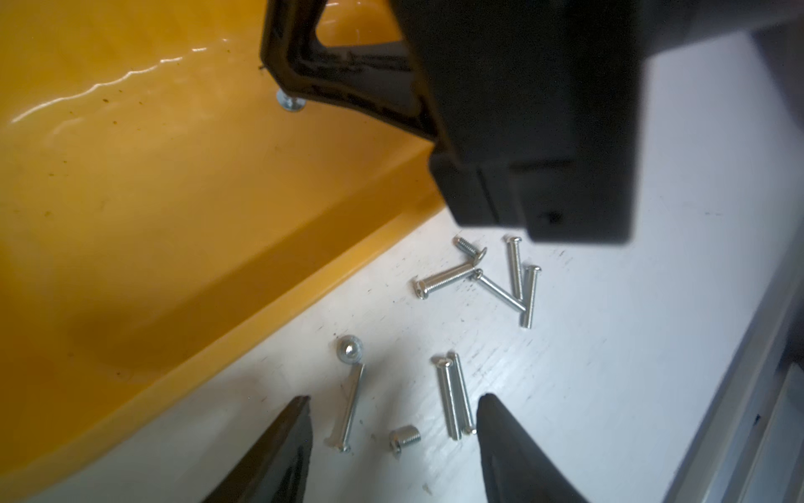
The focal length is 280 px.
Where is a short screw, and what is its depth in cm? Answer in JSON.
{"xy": [405, 439], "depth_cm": 12.3}
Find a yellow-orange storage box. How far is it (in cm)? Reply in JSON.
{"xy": [130, 196], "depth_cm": 12.7}
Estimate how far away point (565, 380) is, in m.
0.147
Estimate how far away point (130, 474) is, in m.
0.104
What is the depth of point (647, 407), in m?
0.152
